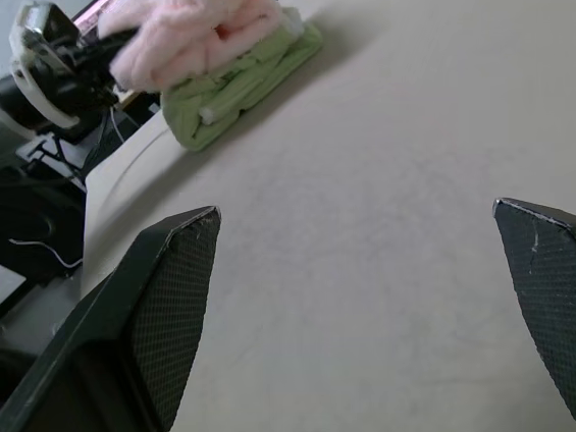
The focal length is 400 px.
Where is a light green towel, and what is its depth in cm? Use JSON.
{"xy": [227, 91], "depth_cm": 35.3}
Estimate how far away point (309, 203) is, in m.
0.218
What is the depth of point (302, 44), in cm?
36.2
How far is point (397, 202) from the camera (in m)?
0.179
